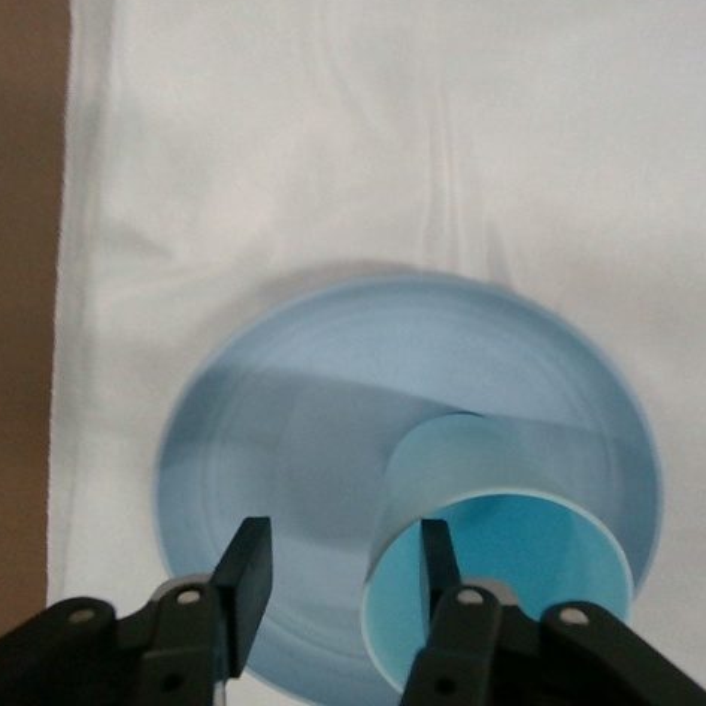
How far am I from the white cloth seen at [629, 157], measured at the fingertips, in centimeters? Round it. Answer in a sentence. Measured at the fingertips, my distance to the white cloth seen at [629, 157] is 17 centimeters.
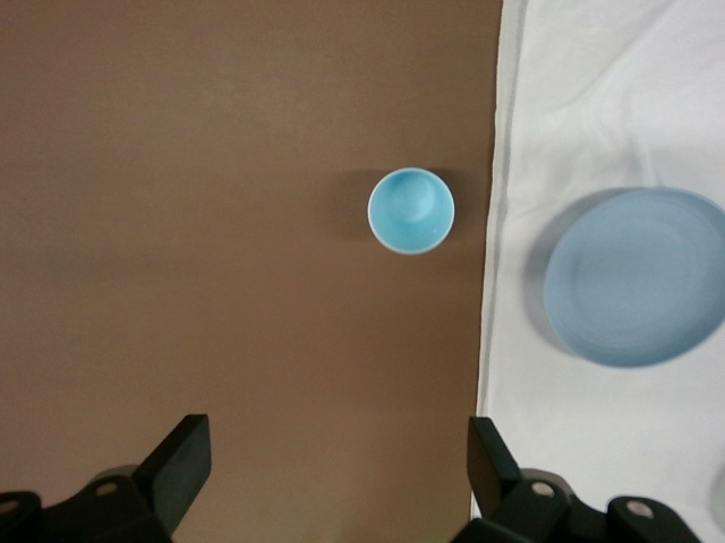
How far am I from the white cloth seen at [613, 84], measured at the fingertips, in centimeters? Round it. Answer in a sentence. Measured at the fingertips, my distance to the white cloth seen at [613, 84] is 43 centimeters.
